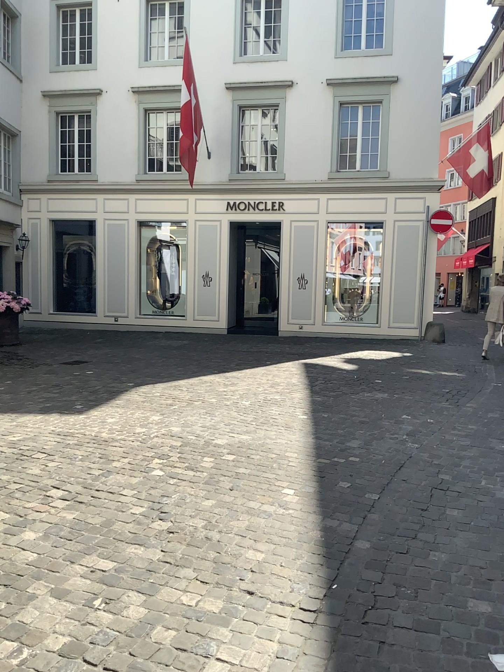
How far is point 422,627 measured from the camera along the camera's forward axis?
2312 millimetres

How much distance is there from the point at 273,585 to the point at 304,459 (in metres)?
1.76

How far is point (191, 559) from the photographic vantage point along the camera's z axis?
280 centimetres

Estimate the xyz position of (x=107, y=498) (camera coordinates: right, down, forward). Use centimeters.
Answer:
(-90, 102, 346)

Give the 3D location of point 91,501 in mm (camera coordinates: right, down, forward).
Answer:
(-983, 1020, 3416)

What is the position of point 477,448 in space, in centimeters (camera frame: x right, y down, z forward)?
(190, 97, 473)

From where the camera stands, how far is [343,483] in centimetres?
388

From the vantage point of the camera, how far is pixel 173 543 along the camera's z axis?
2.95 meters

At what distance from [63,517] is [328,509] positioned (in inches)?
61.6

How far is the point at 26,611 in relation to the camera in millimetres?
2344

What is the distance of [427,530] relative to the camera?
3.20 meters

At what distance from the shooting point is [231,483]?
3791mm

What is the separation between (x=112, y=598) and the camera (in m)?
2.45

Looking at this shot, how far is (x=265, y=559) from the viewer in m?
2.83

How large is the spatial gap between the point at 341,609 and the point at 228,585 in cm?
52
